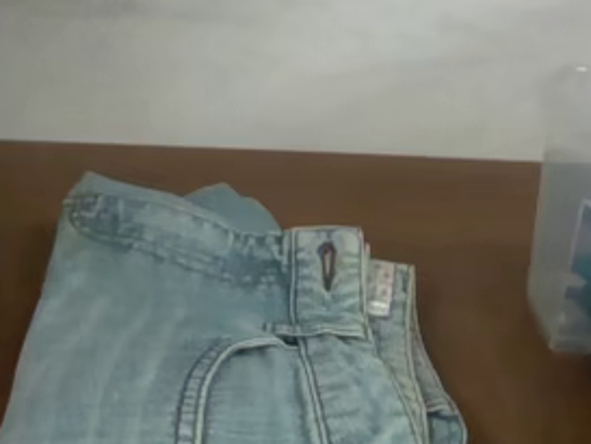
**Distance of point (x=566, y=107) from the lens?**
0.365 metres

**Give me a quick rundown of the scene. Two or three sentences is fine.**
A pair of light blue denim jeans lies on a brown surface, with the waistband and buttonhole visible. A translucent plastic container is partly in view on the right. Behind the brown surface is a plain pale grey-white area.

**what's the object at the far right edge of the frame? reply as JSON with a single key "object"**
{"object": "translucent plastic container with a blue patch on it, partly cut off by the frame"}

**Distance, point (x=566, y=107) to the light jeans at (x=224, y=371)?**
0.219 metres

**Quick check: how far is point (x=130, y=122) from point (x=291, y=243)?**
0.299 metres

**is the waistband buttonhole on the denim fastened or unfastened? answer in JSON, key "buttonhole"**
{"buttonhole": "unfastened"}

